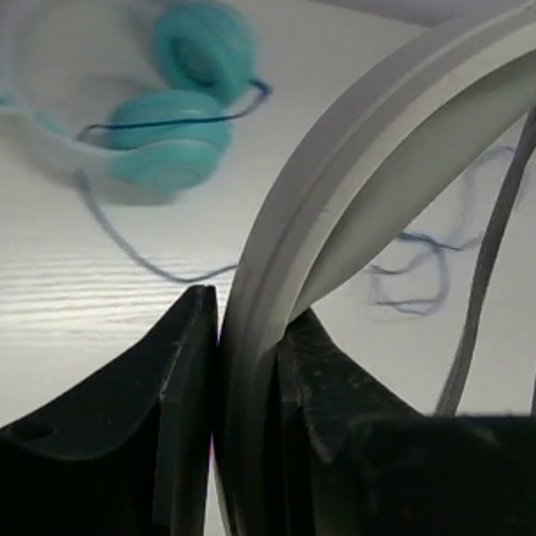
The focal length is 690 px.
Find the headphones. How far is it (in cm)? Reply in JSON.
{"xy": [164, 141], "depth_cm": 46.5}
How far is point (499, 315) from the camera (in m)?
0.67
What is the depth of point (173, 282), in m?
0.52
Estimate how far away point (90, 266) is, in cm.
48.7
